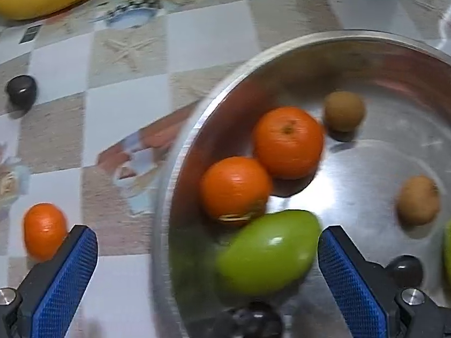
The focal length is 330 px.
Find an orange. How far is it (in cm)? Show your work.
Pixel: (288, 137)
Endpoints: (288, 106), (288, 179)
Size in the image = 179 − 106 = 73 px
Physical size ≈ 3.9 cm
Depth = focal length × physical size ÷ size in the image = 330 × 3.9 ÷ 73 = 17.6 cm
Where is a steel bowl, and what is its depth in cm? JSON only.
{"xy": [434, 120], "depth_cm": 17.9}
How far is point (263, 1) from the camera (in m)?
0.25
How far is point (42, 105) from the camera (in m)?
0.25
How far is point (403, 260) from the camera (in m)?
0.14
